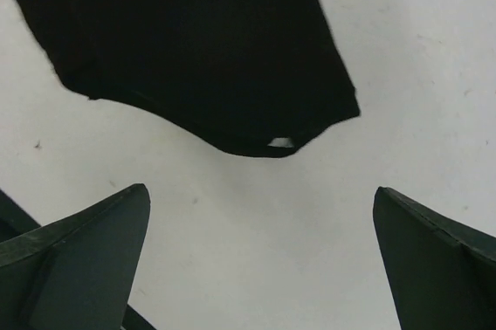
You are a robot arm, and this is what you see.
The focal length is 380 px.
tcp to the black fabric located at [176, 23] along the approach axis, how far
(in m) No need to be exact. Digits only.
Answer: 0.11
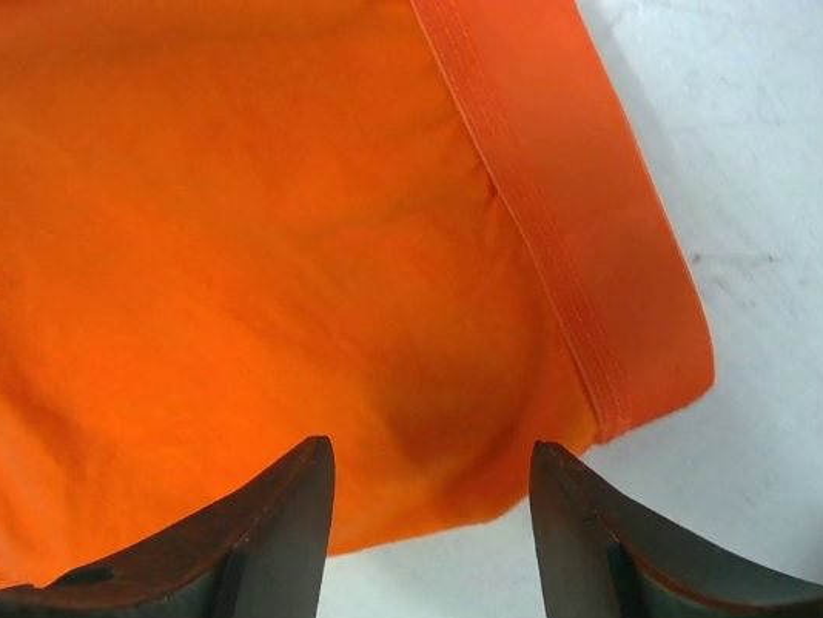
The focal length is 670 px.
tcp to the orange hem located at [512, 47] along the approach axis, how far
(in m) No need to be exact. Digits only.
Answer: 0.06
